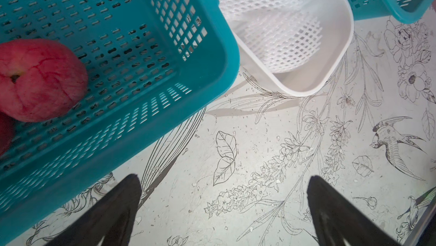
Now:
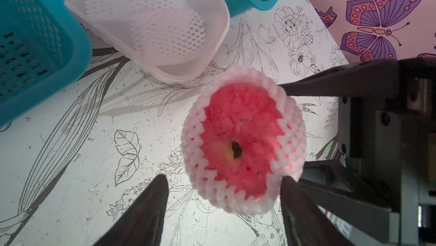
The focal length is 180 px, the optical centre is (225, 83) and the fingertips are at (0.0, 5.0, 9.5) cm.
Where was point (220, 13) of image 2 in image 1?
[341, 20]
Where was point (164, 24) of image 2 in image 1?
[282, 28]
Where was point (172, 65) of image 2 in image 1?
[280, 73]
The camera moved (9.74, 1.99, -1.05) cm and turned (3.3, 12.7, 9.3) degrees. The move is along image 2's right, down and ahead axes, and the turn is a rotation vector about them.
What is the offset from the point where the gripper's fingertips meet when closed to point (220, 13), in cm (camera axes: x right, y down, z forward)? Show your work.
Same point in image 1: (341, 20)
Lens distortion: small
Corrected for the turn = (341, 20) rotated by (-3.3, -12.7, -9.3) degrees = (280, 24)
Parallax in x = 280 - 220 = 60 px
Pixels from centre = 280 - 225 = 55 px
Depth = (focal length * move right - pixels from centre * move ahead) / parallax = (180 * 9.74 - 55 * (-1.05)) / 60 = (1753.2 - (-57.75)) / 60 = 1810.95 / 60 = 30.2 cm
Right of the camera ~ -0.9 cm
Down from the camera ~ -10.9 cm
Offset = (right, down, depth) - fingertips = (-0.9, -10.9, 30.2) - (0.0, 5.0, 9.5) = (-0.9, -15.9, 20.7) cm
Would the fingertips close on that exact spot? no
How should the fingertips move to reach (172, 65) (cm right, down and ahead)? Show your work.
Same point in image 1: (280, 73)
Lens distortion: small
Corrected for the turn = (280, 73) rotated by (-3.3, -12.7, -9.3) degrees = (237, 78)
Parallax in x = 237 - 172 = 65 px
Pixels from centre = 237 - 225 = 12 px
Depth = (focal length * move right - pixels from centre * move ahead) / parallax = (180 * 9.74 - 12 * (-1.05)) / 65 = (1753.2 - (-12.6)) / 65 = 1765.8 / 65 = 27.2 cm
Right of the camera = (x - centre x) * depth / focal length = (172 - 225) * 27.2 / 180 = -8.0 cm
Down from the camera = (y - centre y) * depth / focal length = (65 - 83) * 27.2 / 180 = -2.7 cm
Offset = (right, down, depth) - fingertips = (-8.0, -2.7, 27.2) - (0.0, 5.0, 9.5) = (-8.0, -7.7, 17.7) cm
Would the fingertips close on that exact spot? no
